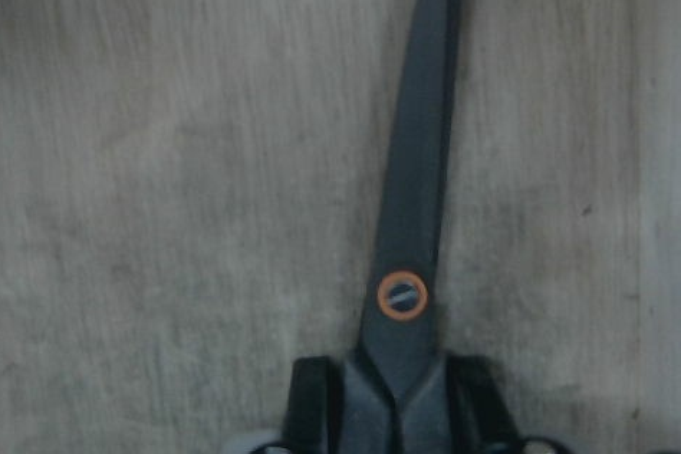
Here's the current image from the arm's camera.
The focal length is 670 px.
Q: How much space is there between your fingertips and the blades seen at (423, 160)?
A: 6.3 centimeters
